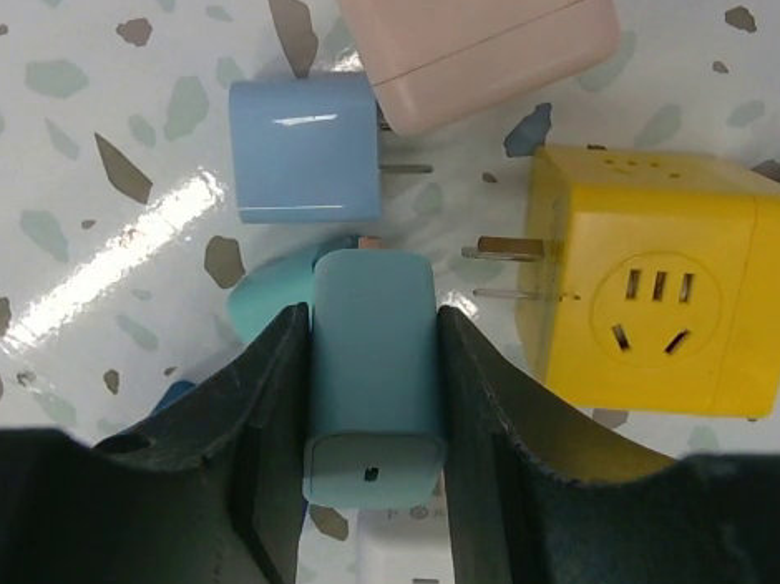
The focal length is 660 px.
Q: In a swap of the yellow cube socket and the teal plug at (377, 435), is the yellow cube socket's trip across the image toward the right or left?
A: left
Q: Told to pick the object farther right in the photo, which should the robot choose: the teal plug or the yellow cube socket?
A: the yellow cube socket
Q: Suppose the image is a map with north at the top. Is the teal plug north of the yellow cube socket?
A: no
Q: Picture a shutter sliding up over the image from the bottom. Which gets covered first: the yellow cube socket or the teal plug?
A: the teal plug
